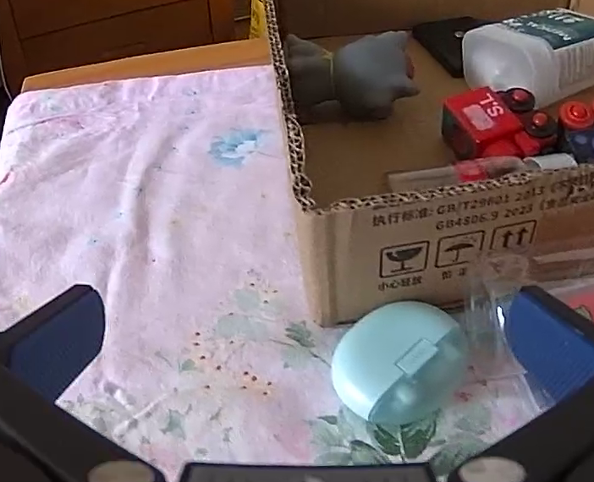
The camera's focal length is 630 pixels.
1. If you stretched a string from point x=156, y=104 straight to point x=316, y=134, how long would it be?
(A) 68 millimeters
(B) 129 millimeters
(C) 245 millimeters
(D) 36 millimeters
(B) 129 millimeters
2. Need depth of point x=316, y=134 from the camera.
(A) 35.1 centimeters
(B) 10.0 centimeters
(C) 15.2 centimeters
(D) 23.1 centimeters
(A) 35.1 centimeters
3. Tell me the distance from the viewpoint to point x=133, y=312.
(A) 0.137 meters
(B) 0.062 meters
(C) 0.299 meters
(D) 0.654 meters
(C) 0.299 meters
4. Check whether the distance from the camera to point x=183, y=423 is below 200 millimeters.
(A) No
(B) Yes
(A) No
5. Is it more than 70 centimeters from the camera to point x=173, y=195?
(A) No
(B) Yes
(A) No
